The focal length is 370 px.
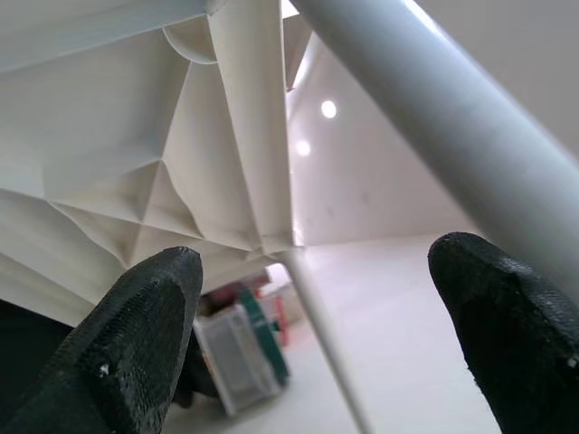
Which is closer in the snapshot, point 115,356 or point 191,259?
point 115,356

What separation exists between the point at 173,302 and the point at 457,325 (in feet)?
0.22

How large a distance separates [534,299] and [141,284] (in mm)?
73

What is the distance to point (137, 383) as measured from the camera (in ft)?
0.21

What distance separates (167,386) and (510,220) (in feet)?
0.29

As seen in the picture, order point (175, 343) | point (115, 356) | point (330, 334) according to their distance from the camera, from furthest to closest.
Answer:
1. point (330, 334)
2. point (175, 343)
3. point (115, 356)

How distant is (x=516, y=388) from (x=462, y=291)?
0.02 metres

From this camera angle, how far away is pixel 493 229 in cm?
9.3

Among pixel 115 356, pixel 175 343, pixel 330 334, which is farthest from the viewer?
pixel 330 334

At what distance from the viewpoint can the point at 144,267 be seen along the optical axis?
0.08 m

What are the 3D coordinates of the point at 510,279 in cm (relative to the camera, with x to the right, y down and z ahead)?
(4.2, 1.2, 6.9)

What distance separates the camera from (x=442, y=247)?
9.3cm

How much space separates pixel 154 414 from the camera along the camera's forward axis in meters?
0.07

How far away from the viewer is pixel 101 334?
6.0 cm

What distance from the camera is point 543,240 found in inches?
3.42

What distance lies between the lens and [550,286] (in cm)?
6.7

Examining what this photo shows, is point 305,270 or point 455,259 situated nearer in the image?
point 455,259

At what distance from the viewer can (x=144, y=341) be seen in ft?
0.22

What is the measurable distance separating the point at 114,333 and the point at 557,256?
0.317 ft

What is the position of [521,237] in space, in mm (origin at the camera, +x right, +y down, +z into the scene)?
(57, 5, 90)

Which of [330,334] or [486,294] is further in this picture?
[330,334]

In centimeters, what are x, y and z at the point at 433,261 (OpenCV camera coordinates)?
(3.8, 1.2, 9.7)
